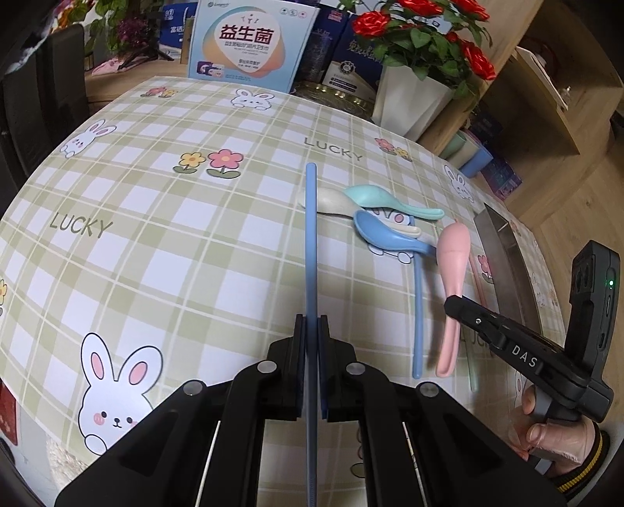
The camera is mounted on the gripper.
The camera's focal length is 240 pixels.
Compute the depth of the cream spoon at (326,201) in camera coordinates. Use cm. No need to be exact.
24 centimetres.
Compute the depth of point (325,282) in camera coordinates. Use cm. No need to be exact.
Roughly 21 centimetres from the viewpoint.
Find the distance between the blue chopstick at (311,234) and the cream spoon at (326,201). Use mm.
Around 114 millimetres.
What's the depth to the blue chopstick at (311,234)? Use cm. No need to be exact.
14 centimetres, roughly.
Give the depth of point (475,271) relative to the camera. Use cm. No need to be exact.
Somewhere near 30 centimetres.
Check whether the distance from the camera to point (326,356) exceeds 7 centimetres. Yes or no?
yes
